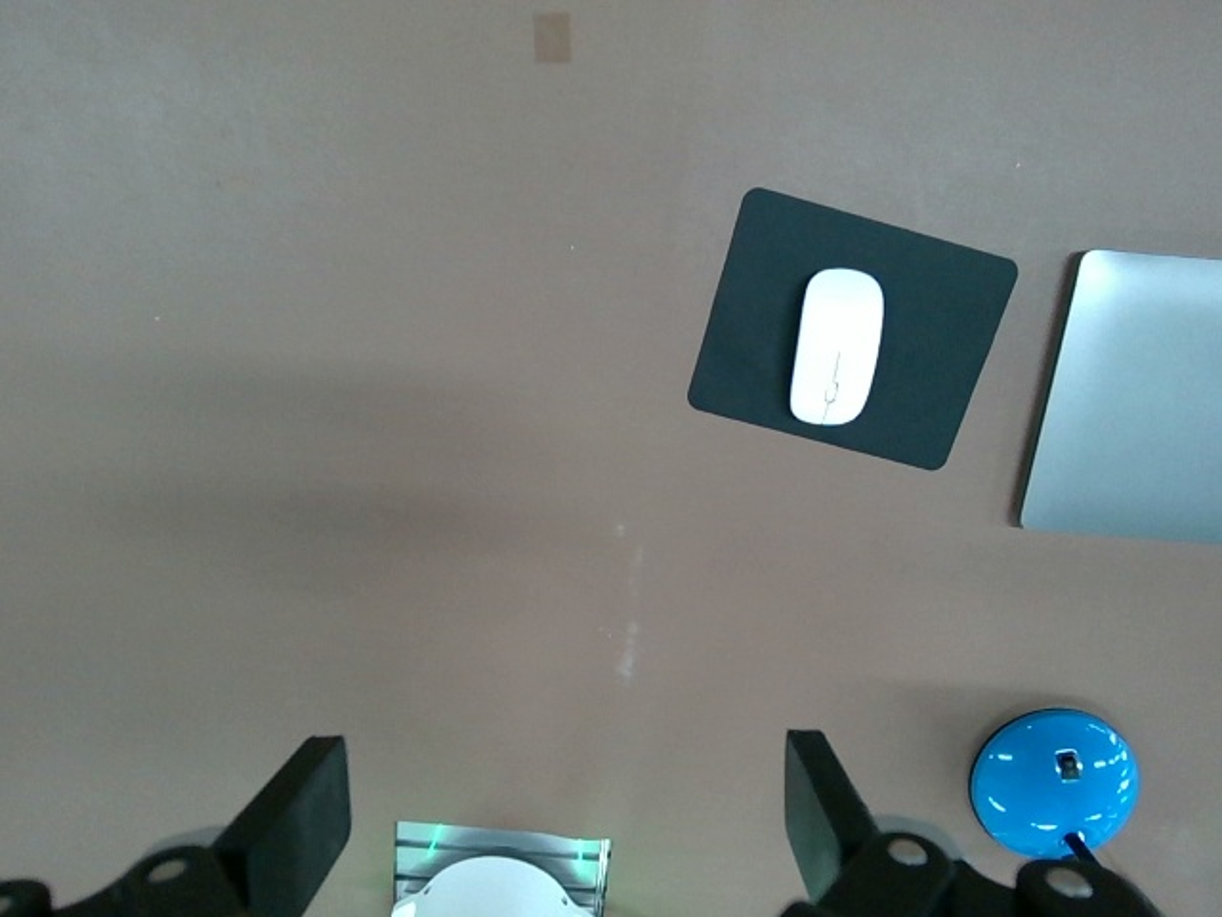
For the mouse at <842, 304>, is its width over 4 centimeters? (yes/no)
yes
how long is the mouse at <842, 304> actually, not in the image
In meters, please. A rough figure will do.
around 0.11 meters
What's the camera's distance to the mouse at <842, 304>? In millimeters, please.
around 519 millimeters
